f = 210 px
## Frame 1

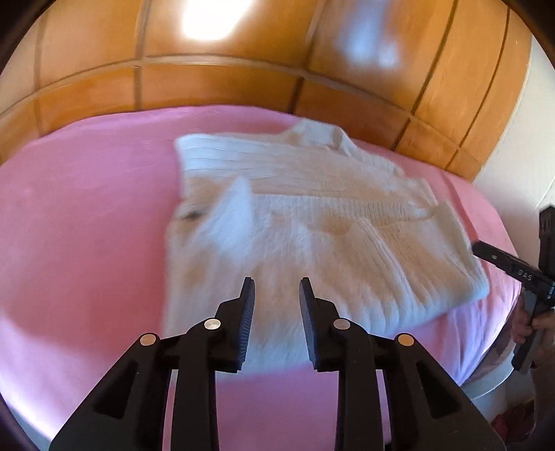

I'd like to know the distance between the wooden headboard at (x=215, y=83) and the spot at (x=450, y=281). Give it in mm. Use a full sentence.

In the real scene, the wooden headboard at (x=215, y=83) and the spot at (x=450, y=281) are separated by 570 mm, point to point.

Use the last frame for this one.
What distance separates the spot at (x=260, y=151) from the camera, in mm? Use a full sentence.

The range from the camera to the spot at (x=260, y=151) is 303 mm.

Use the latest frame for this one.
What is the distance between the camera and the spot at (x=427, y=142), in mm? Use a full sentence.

From the lens, the spot at (x=427, y=142) is about 588 mm away.

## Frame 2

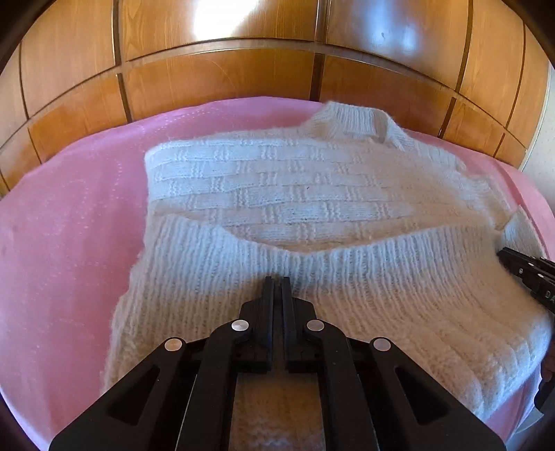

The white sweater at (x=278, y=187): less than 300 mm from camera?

Yep.

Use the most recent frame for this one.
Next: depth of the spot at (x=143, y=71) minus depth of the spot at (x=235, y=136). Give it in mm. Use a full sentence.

The distance from the camera to the spot at (x=143, y=71) exceeds that to the spot at (x=235, y=136) by 59 mm.

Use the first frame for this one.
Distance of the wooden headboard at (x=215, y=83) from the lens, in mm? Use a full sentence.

Seen from the camera, the wooden headboard at (x=215, y=83) lies at a depth of 382 mm.

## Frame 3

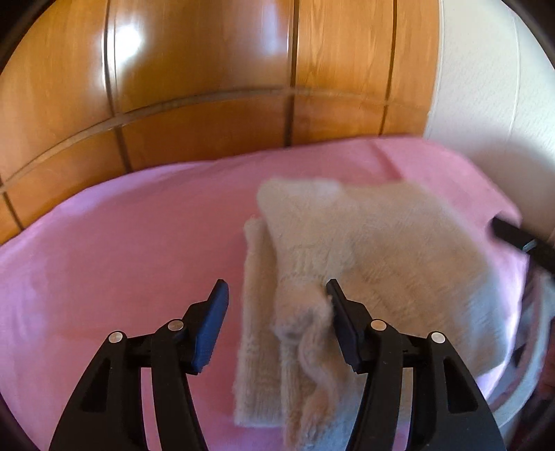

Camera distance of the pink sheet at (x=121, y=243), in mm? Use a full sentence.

Seen from the camera, the pink sheet at (x=121, y=243) lies at a depth of 242 mm.

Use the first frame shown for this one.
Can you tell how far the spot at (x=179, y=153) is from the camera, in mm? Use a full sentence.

The depth of the spot at (x=179, y=153) is 266 mm.

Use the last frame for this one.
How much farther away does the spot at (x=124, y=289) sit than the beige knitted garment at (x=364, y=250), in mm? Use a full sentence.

Measured from the camera, the spot at (x=124, y=289) sits behind the beige knitted garment at (x=364, y=250) by 51 mm.

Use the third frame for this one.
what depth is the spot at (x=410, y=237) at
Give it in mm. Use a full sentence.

The distance between the lens and the spot at (x=410, y=237) is 154 mm.

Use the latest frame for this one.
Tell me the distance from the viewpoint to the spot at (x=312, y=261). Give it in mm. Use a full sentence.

The spot at (x=312, y=261) is at a depth of 136 mm.

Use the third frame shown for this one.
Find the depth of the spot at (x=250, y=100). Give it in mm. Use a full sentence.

The camera sees the spot at (x=250, y=100) at a depth of 360 mm.

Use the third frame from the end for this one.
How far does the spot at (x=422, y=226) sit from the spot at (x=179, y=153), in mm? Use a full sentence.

The actual distance between the spot at (x=179, y=153) and the spot at (x=422, y=226) is close to 396 mm.

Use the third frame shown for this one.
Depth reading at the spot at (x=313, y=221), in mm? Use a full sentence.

The distance from the camera to the spot at (x=313, y=221) is 161 mm.

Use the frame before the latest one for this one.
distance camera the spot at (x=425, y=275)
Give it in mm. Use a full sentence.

The picture puts the spot at (x=425, y=275) at a depth of 135 mm.

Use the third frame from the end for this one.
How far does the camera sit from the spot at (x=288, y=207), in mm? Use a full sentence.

In camera coordinates, the spot at (x=288, y=207) has a depth of 243 mm.

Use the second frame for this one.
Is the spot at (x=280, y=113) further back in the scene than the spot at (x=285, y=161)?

Yep.

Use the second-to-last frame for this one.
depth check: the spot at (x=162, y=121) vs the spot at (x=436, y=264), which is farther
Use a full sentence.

Depth comparison of the spot at (x=162, y=121) and the spot at (x=436, y=264): the farther is the spot at (x=162, y=121).

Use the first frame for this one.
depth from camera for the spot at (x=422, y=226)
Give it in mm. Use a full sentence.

From the lens, the spot at (x=422, y=226) is about 296 mm away.

